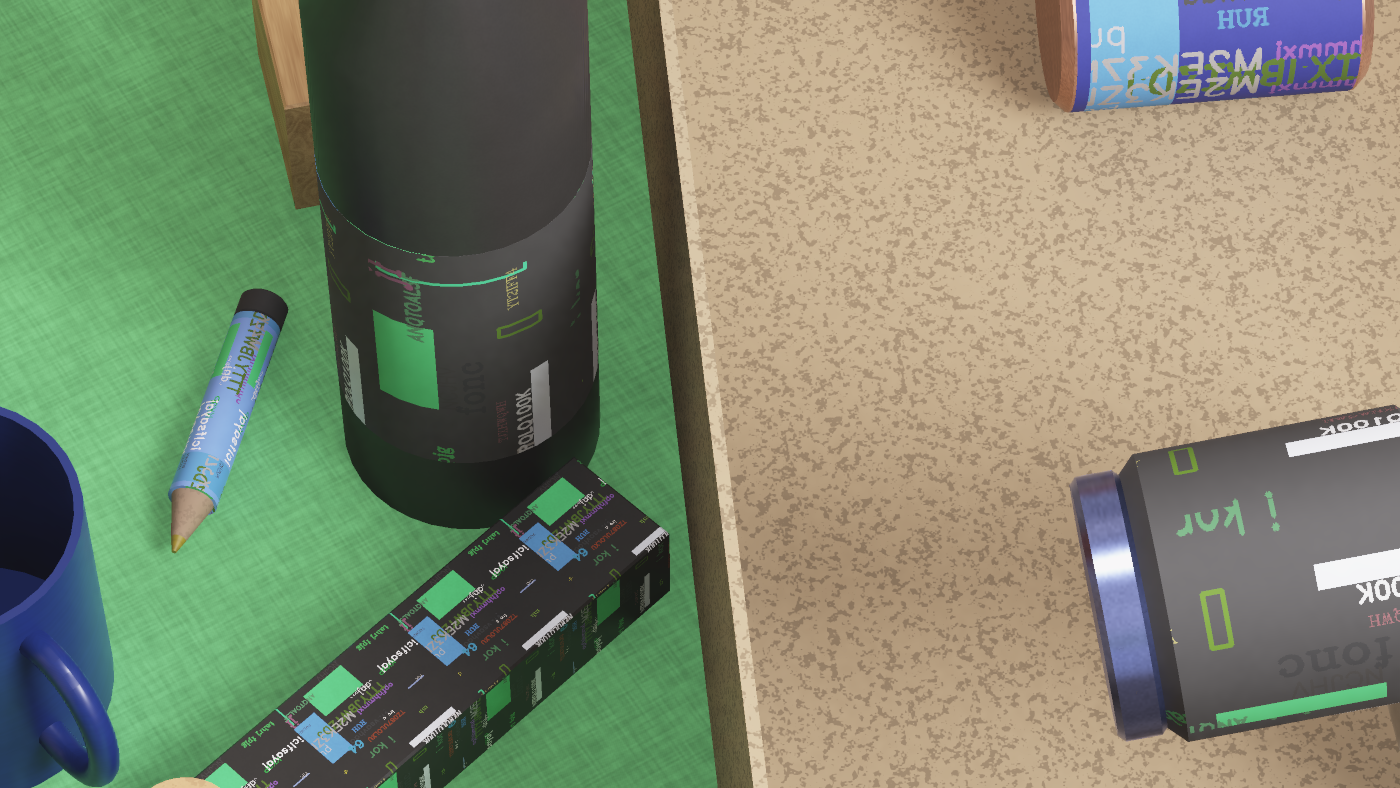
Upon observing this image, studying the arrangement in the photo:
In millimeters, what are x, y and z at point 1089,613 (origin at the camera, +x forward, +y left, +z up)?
(1651, -130, -73)

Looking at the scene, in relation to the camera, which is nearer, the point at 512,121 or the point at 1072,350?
the point at 512,121

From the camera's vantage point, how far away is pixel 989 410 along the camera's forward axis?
169.8 cm

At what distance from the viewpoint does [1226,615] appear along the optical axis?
56.12 inches

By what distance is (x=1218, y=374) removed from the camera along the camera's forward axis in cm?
170.7

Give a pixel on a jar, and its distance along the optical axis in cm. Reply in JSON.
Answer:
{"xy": [1248, 576], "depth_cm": 142.5}

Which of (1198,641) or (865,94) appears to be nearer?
(1198,641)

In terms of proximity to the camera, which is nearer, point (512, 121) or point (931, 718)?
point (512, 121)

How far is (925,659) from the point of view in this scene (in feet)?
5.38

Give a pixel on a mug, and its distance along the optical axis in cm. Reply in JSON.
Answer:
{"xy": [52, 622], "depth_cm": 155.7}

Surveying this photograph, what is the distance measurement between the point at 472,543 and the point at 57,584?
0.492 ft

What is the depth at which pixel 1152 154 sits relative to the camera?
5.780 ft

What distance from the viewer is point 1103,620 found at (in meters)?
1.43

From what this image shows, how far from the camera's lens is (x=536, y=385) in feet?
5.31

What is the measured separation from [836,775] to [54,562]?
269 millimetres

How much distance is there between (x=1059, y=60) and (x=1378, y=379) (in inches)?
6.19

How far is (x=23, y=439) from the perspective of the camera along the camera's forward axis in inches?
62.46

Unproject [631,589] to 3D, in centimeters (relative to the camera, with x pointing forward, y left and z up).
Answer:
(163.5, 2.3, -6.4)

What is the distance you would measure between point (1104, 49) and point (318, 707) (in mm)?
366
